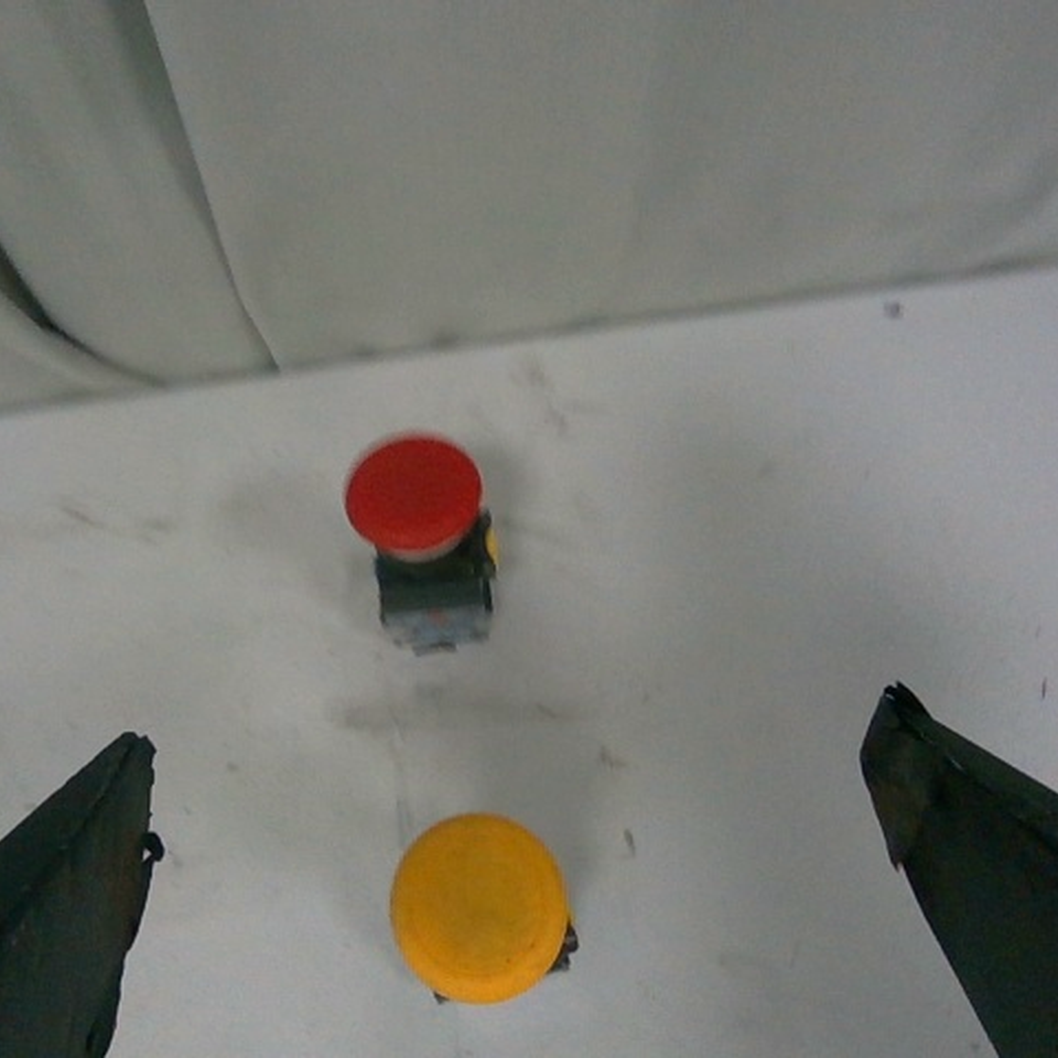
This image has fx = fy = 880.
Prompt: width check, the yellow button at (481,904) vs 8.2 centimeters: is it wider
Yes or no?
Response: No

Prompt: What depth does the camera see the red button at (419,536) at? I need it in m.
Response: Around 0.235 meters

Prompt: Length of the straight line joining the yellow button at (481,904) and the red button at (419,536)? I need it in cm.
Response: Around 9.4 centimeters

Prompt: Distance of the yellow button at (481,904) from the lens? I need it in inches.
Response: Around 7.3 inches

